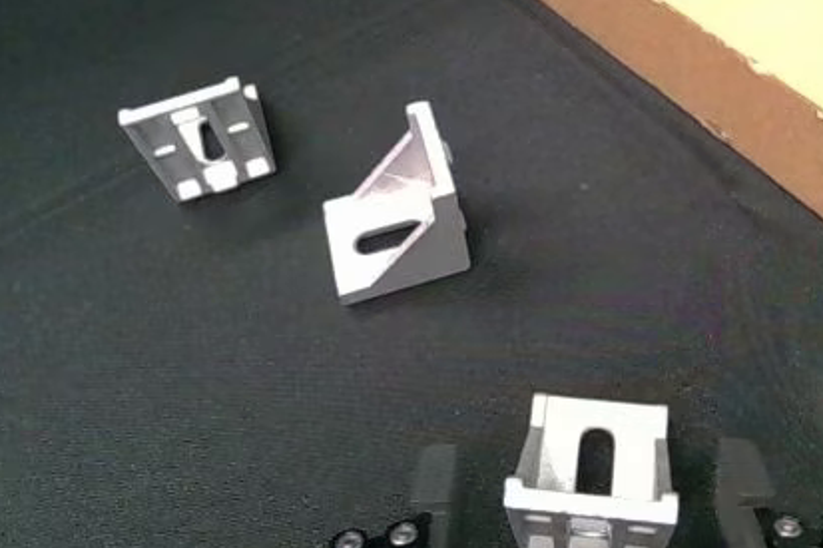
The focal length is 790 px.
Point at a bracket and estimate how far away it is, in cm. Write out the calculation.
Pixel: (204, 138)
Edge pixels: (145, 158), (264, 124)
Apparent span = sqrt((264 - 145)^2 + (158 - 124)^2) = 124 px
Real span ≈ 3.6 cm
Distance = focal length * real span / apparent span = 790 * 3.6 / 124 = 22.9 cm
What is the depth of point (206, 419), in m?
0.215
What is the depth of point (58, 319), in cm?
23.5
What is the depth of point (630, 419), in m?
0.198
